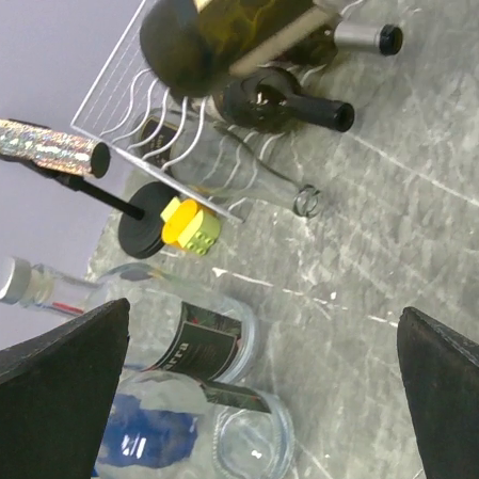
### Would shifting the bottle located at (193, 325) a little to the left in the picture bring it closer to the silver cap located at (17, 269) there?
Yes.

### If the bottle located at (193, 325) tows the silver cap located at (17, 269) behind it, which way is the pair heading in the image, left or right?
Right.

